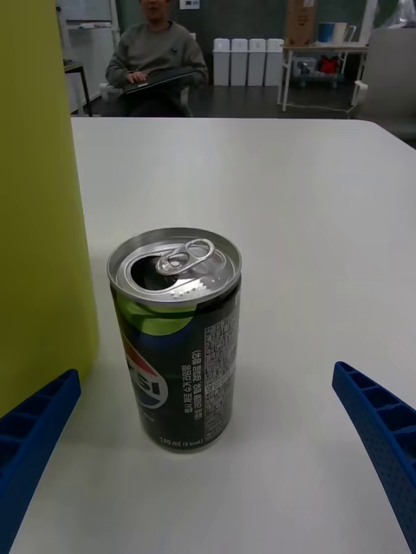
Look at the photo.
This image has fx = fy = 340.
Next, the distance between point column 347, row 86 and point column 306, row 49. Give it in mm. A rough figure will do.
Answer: The distance is about 1704 mm.
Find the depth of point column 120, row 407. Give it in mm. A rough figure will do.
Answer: About 196 mm from the camera.
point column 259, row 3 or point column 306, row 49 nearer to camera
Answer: Point column 306, row 49 is nearer the lens.
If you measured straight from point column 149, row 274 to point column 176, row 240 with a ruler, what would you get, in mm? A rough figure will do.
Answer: That's roughly 26 mm.
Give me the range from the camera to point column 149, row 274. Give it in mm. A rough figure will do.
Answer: I'd estimate 129 mm.
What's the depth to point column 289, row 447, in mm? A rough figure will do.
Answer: Estimated at 175 mm.
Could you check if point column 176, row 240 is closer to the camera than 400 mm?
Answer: Yep
